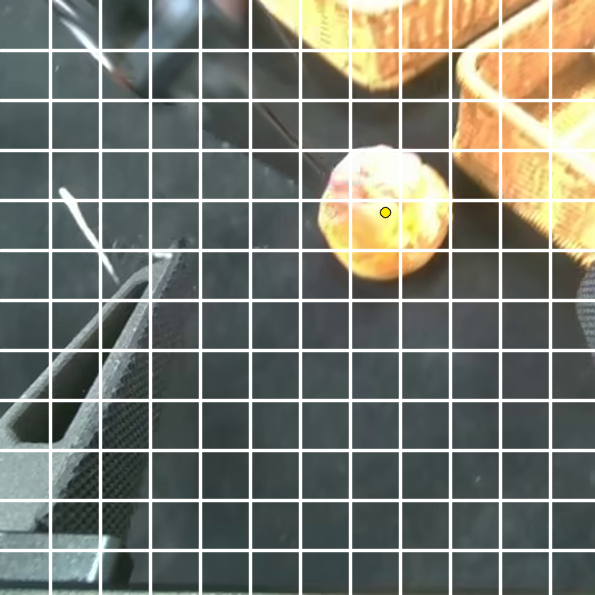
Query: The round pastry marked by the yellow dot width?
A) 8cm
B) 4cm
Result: A) 8cm
